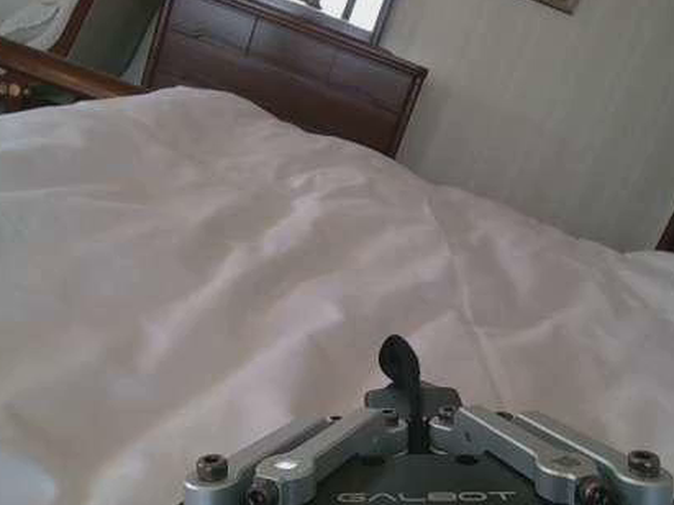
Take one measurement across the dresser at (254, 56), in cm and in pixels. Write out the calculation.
Real size ≈ 112.6 cm
Edges: (158, 29), (414, 102)
Size in the image = sqrt((414 - 158)^2 + (102 - 29)^2) = 266 px
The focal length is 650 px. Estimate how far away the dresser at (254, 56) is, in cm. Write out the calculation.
Depth = focal length * real size / size in the image = 650 * 112.6 / 266 = 275.2 cm
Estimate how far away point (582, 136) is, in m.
3.384
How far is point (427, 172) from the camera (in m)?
3.416
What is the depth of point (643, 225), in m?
3.522
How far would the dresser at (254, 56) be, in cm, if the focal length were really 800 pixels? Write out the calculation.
Depth = focal length * real size / size in the image = 800 * 112.6 / 266 = 338.6 cm
